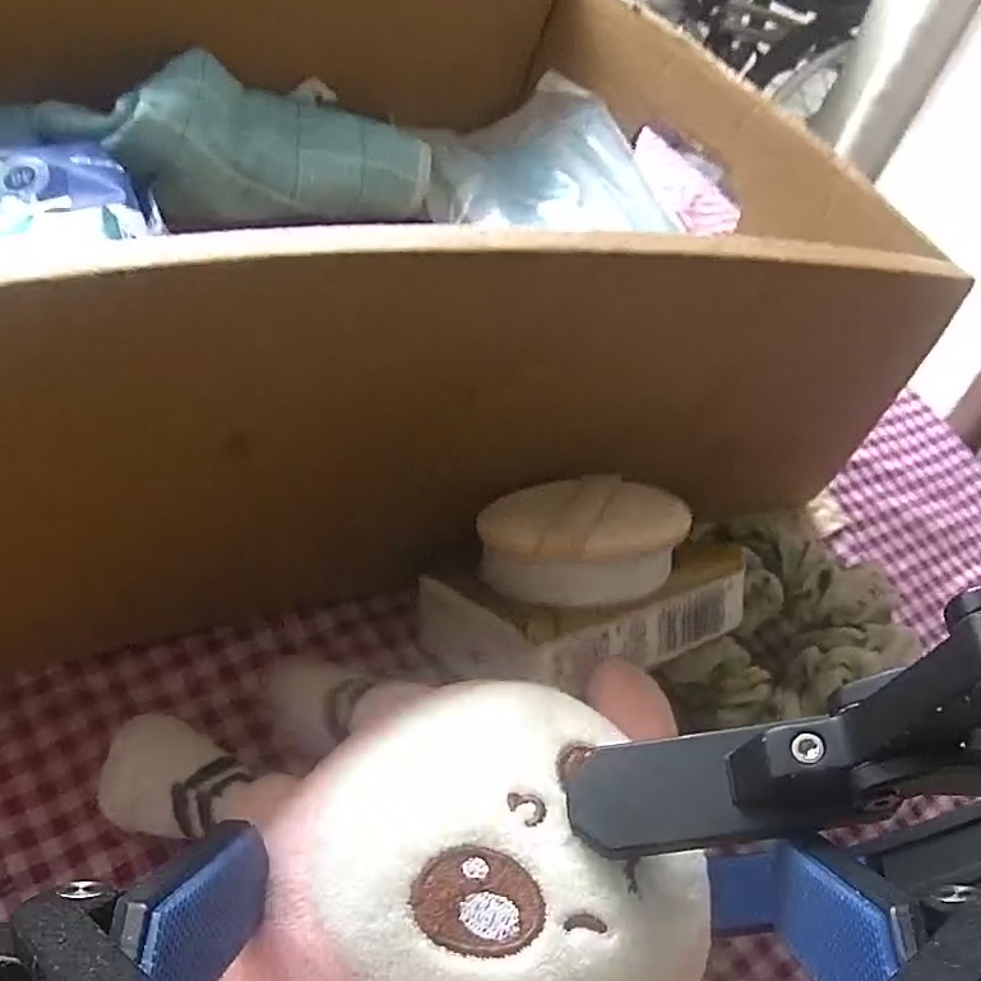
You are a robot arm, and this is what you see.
what's the real distance the round puff located at 584,545 to the cardboard box located at 262,440
[1] 3 in [2] 2 in [3] 1 in
1
I'd like the distance from the camera to the round puff located at 584,545.
[1] 38 in [2] 14 in [3] 9 in [4] 23 in
3
how long the round puff located at 584,545 is?
[1] 4 in [2] 7 in [3] 2 in [4] 12 in
3
Which of these is closer to the viewer: the teal cloth located at 262,148 or the cardboard box located at 262,440?
[1] the teal cloth [2] the cardboard box
2
